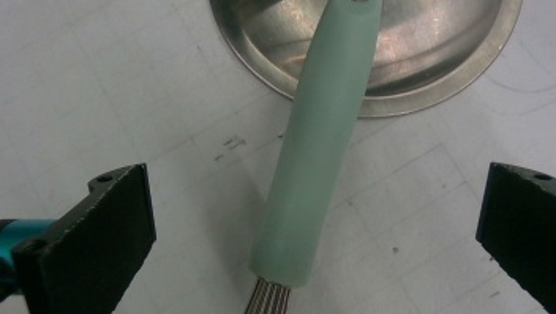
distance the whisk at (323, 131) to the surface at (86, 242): 2.9 in
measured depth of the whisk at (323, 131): 4.4 in
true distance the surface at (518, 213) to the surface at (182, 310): 4.8 in
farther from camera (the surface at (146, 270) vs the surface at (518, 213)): The surface at (146, 270)
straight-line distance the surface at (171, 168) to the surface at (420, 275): 4.5 in
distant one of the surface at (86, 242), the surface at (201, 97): The surface at (201, 97)
